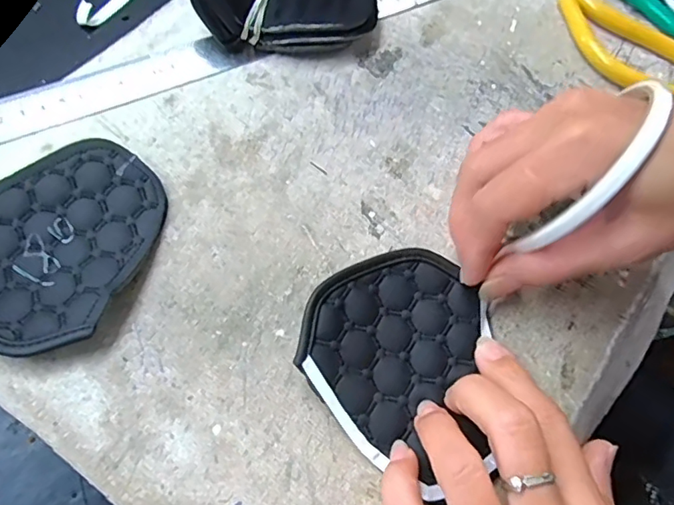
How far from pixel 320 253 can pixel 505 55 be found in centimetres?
17.2

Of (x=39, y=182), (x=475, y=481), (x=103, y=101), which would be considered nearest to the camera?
(x=475, y=481)

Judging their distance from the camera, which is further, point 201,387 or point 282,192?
point 282,192

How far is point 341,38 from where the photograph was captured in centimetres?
28.3

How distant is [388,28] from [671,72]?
0.171m

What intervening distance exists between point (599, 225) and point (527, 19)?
0.186 m

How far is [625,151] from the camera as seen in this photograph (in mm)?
180

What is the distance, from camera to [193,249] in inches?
9.51

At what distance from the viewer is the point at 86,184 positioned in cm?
24.2

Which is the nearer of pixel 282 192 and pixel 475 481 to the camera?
pixel 475 481

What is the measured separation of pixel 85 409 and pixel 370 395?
114 mm

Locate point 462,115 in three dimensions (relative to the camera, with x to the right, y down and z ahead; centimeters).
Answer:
(6.9, -7.6, 28.8)

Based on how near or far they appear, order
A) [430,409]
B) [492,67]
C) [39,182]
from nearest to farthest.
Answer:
[430,409]
[39,182]
[492,67]

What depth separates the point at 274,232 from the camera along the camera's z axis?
0.249 metres

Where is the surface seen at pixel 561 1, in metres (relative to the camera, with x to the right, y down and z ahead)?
(0.141, -0.159, 0.325)

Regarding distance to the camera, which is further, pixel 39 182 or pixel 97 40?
pixel 97 40

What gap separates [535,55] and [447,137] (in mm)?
86

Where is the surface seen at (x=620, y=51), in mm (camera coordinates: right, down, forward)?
(174, -123, 319)

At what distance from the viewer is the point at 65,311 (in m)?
0.214

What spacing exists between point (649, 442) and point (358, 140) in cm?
28.5

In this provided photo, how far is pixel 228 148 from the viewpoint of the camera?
0.867 ft

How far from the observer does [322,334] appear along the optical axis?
0.721 feet

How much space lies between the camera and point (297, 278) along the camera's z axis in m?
0.242
